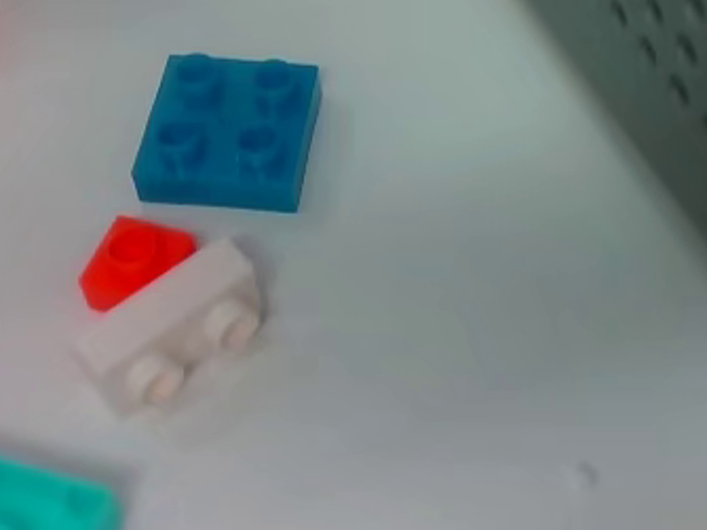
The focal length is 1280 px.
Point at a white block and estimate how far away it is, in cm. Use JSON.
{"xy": [193, 315], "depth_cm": 22.0}
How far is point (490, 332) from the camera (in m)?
0.230
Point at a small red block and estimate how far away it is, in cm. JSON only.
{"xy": [138, 252], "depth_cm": 23.0}
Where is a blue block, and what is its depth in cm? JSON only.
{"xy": [226, 142], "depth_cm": 24.7}
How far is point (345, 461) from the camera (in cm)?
21.4
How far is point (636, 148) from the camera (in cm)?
25.5
